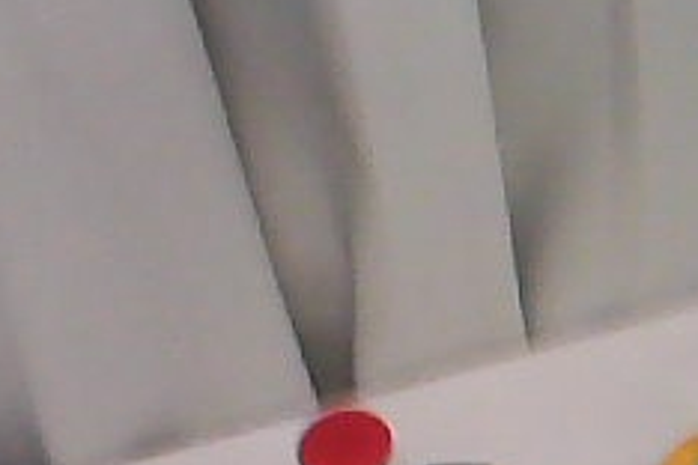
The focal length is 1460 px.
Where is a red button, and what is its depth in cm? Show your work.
Pixel: (350, 442)
Edges: (299, 445), (392, 445)
Span in the image = 392 - 299 = 93 px
Real span ≈ 3.6 cm
Depth = focal length * real span / span in the image = 1460 * 3.6 / 93 = 56.5 cm
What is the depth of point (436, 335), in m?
0.687
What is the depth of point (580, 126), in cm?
63.6
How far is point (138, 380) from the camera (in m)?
0.659
